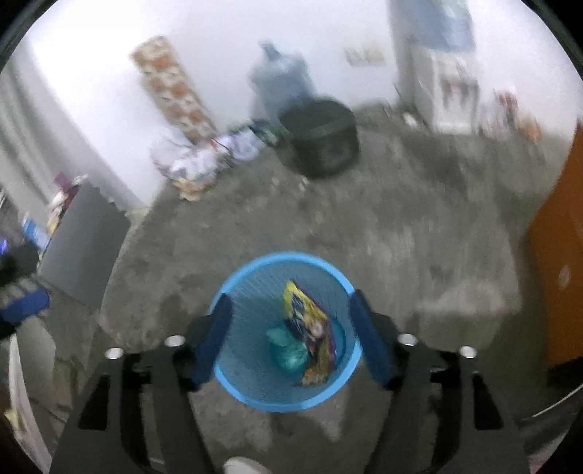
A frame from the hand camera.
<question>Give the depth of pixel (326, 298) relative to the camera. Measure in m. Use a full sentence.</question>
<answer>From the viewpoint of this photo, pixel (326, 298) is 0.387 meters away.</answer>
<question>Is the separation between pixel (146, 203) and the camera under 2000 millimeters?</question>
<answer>yep</answer>
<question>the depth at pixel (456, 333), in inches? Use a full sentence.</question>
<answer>Pixel (456, 333) is at a depth of 14.6 inches.</answer>
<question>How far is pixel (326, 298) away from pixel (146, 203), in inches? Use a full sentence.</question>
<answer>The 3D distance between pixel (326, 298) and pixel (146, 203) comes to 46.5 inches.</answer>
